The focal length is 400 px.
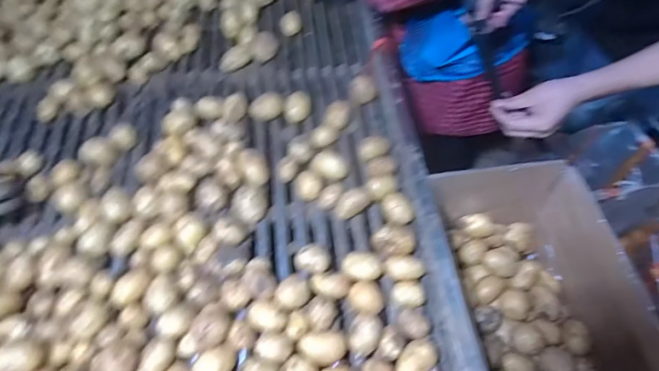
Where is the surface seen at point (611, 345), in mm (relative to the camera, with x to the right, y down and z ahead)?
(416, 236, 589)

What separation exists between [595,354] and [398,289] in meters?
0.335

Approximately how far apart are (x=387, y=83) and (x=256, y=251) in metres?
0.388

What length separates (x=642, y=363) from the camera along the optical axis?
54.0 centimetres

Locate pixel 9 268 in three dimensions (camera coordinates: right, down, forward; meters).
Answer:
(-0.440, 0.114, 0.547)

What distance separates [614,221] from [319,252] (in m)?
0.810

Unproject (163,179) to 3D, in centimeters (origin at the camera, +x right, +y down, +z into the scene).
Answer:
(-26.0, -0.9, 62.7)

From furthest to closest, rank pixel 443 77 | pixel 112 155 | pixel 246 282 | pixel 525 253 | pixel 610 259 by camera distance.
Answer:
pixel 443 77
pixel 525 253
pixel 112 155
pixel 610 259
pixel 246 282

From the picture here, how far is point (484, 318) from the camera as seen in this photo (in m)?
0.660

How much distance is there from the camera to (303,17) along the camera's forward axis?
35.82 inches

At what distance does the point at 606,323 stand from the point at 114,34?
3.260ft

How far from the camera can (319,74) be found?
82.6 cm

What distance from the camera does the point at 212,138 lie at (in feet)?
2.202

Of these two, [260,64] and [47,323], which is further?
[260,64]

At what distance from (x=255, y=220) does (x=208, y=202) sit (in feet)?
0.260

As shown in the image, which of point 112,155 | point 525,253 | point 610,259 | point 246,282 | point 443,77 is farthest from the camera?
point 443,77

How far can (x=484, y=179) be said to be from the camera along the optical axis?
0.738 metres

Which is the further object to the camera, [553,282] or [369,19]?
[369,19]

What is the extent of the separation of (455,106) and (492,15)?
322 mm

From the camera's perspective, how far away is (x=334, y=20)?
2.943 ft

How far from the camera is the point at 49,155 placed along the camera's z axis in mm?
691

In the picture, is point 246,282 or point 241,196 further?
point 241,196

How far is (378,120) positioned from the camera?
75.9cm
